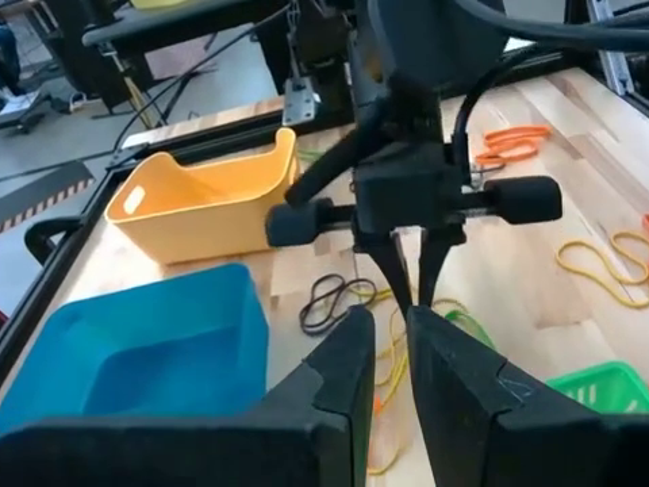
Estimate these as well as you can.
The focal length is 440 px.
Q: How far does the point at 156,195 lie from the point of view of this shot?
A: 55.3 cm
Q: In the actual world, the point at 307,337 is how far from the point at 0,100?
A: 515.2 cm
Q: Say whether the point at 584,135 is located less than 32 cm from the camera that shot this.
A: no
